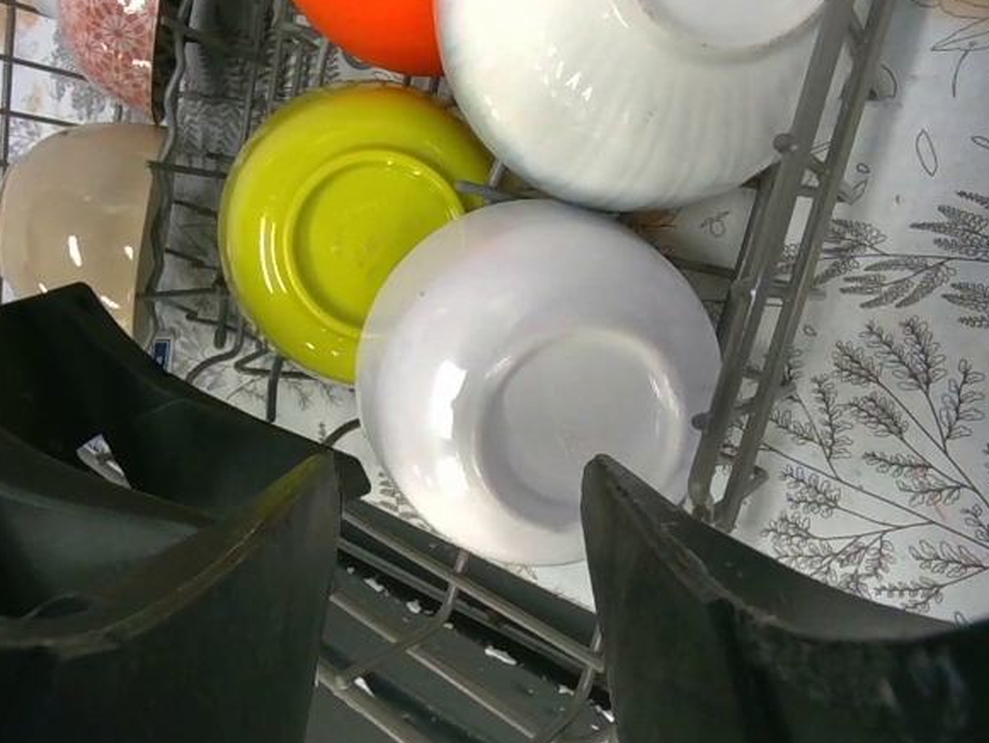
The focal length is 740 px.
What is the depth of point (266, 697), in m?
0.097
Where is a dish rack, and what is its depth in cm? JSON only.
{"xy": [268, 50], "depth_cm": 36.8}
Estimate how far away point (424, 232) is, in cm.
23.1
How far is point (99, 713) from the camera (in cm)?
5.5
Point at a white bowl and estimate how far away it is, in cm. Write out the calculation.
Position in the image: (538, 362)
Endpoints: (388, 468), (689, 285)
Size in pixels = sqrt((689 - 388)^2 + (468 - 285)^2) = 352 px
True size: about 9.5 cm
Depth = focal length * true size / size in pixels = 740 * 9.5 / 352 = 20.0 cm
